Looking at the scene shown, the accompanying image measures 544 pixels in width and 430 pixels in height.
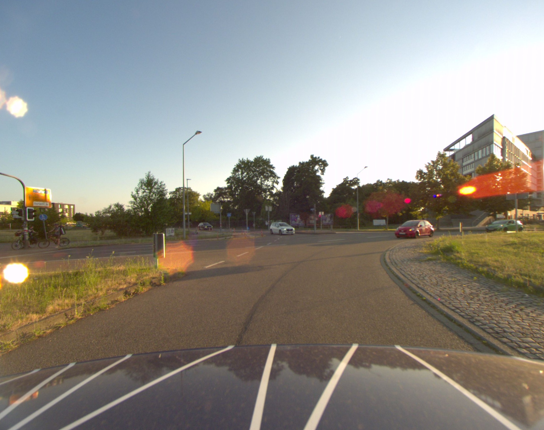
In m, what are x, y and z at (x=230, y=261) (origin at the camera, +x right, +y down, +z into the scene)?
(-1.82, 2.01, 10.41)

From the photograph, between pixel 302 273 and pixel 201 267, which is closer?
pixel 302 273

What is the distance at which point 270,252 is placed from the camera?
1264 centimetres

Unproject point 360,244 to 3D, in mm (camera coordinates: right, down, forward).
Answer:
(5934, 1964, 16031)

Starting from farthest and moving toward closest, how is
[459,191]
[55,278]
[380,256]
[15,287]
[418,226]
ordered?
[459,191] → [418,226] → [380,256] → [55,278] → [15,287]

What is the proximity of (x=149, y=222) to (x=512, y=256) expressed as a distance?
30596mm

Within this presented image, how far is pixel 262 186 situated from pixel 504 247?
5766cm

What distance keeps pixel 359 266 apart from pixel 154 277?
6.53 m

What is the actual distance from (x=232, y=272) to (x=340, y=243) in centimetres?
1045

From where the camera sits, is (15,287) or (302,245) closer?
(15,287)

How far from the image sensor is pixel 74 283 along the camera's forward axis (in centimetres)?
612

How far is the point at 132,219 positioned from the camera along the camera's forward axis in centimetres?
2754

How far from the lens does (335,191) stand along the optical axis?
7078 cm

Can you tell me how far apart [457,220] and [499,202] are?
2678 centimetres

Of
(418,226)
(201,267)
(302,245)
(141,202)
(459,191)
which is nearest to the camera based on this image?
(201,267)

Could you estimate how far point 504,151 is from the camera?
69.4 meters

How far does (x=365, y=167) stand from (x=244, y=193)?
116ft

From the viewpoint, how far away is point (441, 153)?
41.9 m

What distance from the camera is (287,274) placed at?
24.7ft

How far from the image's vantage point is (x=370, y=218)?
69.2 metres

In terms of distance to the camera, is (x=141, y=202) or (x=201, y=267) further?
(x=141, y=202)

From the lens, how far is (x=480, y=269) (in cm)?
641

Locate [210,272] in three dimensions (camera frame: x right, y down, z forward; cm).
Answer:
(-207, 196, 814)
